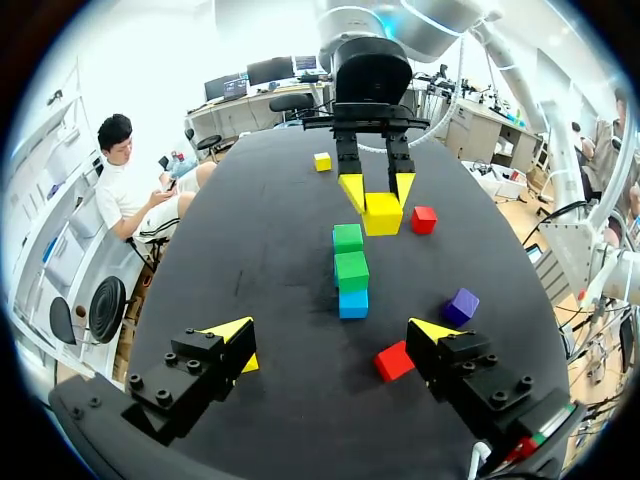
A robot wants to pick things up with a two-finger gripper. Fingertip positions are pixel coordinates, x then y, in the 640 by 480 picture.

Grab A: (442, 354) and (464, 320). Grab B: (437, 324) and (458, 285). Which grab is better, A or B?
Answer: B

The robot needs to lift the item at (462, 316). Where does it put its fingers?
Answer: [[447, 337], [468, 289]]

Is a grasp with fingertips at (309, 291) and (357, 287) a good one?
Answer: No

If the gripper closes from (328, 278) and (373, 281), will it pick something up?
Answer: Yes

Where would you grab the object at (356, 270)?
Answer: [[327, 290], [375, 286]]

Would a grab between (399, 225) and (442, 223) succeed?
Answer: Yes

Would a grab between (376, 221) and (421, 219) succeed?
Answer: No

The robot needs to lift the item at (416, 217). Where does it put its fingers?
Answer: [[407, 224], [436, 224]]

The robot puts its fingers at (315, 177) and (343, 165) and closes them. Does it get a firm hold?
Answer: No

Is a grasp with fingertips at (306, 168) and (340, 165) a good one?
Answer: Yes

